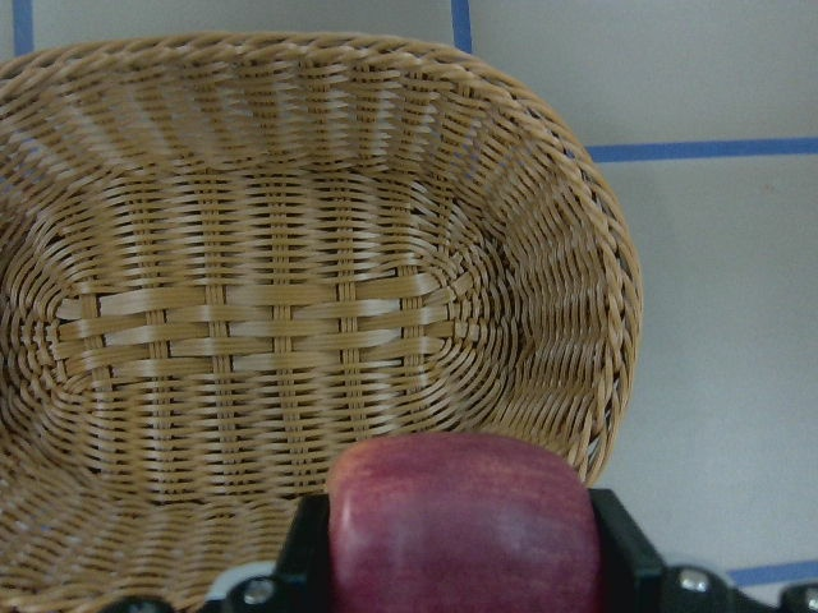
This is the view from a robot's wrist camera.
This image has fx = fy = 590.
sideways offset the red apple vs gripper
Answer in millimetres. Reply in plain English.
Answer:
Best guess: 3 mm left.
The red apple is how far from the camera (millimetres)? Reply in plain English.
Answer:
It's 129 mm away.
